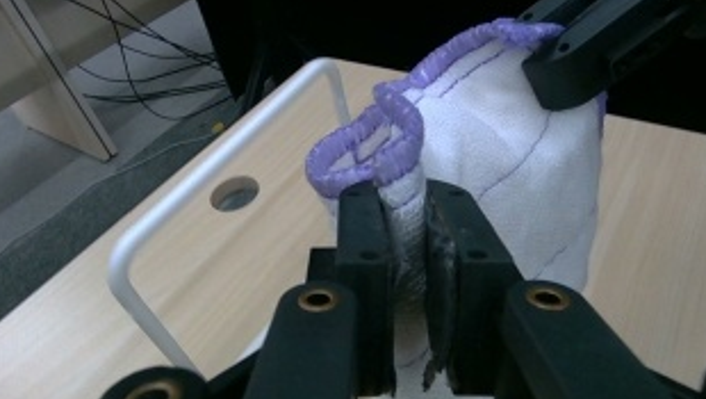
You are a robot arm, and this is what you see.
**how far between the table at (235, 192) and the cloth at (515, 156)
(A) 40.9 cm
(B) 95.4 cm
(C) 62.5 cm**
A

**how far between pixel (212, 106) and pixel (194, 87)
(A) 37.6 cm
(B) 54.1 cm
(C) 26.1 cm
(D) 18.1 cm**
D

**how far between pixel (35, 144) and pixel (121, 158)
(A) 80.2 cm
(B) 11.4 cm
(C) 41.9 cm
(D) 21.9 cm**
C

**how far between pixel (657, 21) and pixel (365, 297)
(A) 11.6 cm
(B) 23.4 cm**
A

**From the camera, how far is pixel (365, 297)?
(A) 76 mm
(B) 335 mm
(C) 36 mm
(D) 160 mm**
A

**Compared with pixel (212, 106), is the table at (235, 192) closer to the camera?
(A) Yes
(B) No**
A

